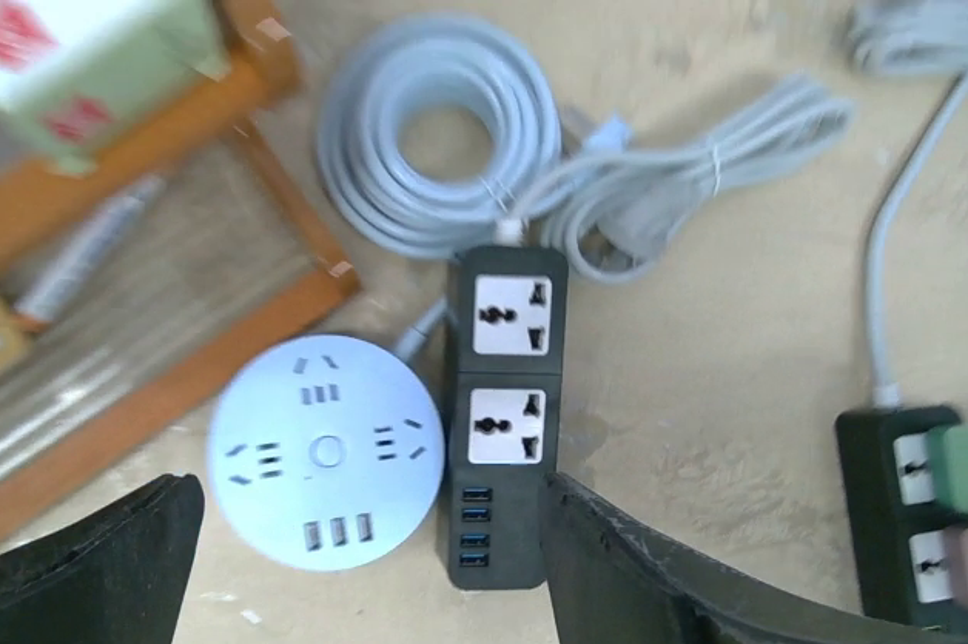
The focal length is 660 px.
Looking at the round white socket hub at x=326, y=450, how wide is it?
10.7 centimetres
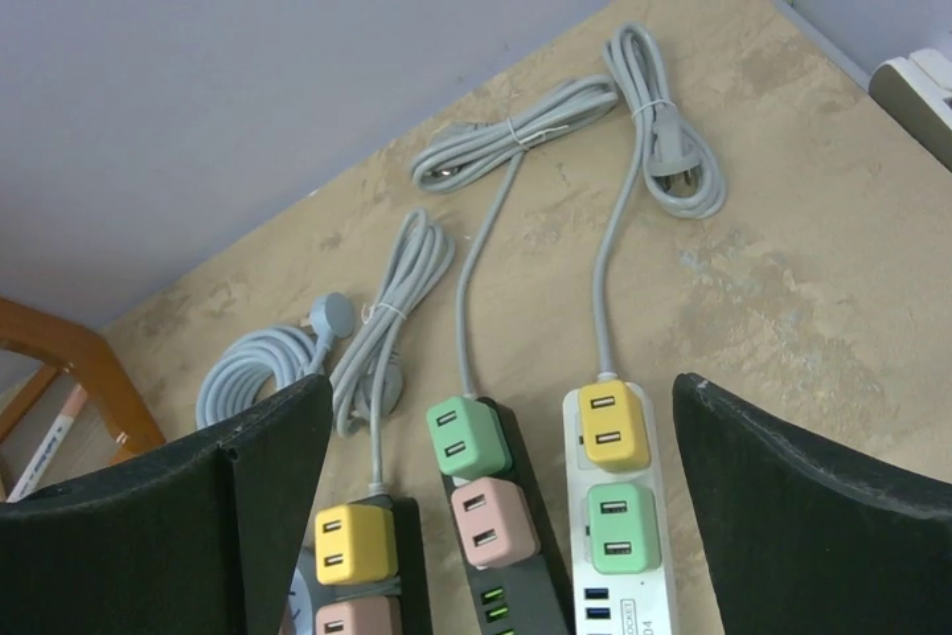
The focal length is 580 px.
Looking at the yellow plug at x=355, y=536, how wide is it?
4.5 centimetres
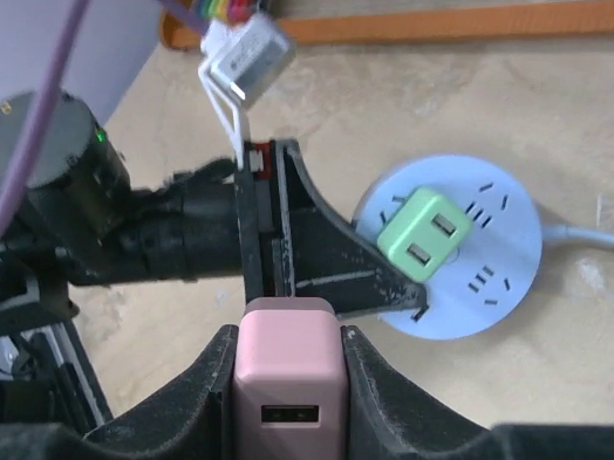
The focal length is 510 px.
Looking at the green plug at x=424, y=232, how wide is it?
4.0 centimetres
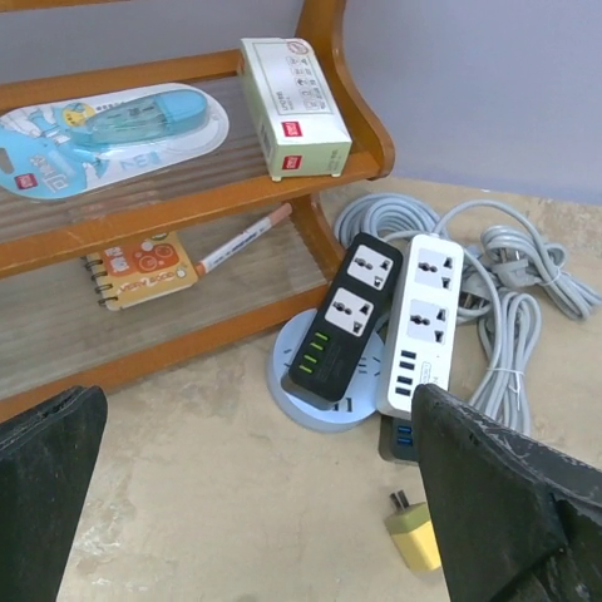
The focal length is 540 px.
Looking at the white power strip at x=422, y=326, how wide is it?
5.3 centimetres
